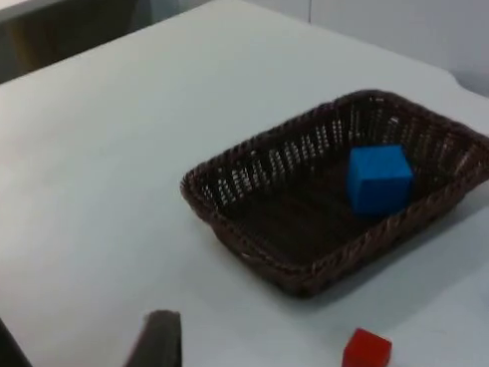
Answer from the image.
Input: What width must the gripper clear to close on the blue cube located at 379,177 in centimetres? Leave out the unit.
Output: 6.4
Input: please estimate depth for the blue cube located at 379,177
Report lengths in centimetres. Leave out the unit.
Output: 60.1
